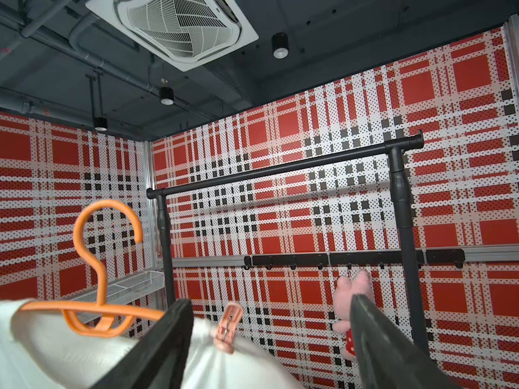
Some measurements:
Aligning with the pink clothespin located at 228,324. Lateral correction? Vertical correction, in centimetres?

3.6 centimeters to the left, 9.5 centimeters down

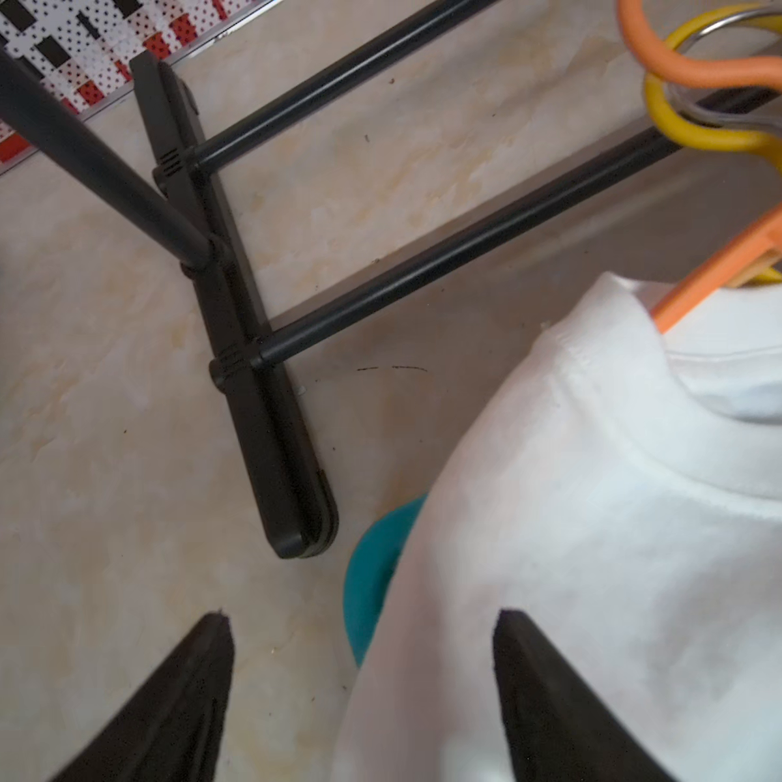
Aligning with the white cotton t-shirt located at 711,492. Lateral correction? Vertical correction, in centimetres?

9.9 centimeters to the right, 0.7 centimeters up

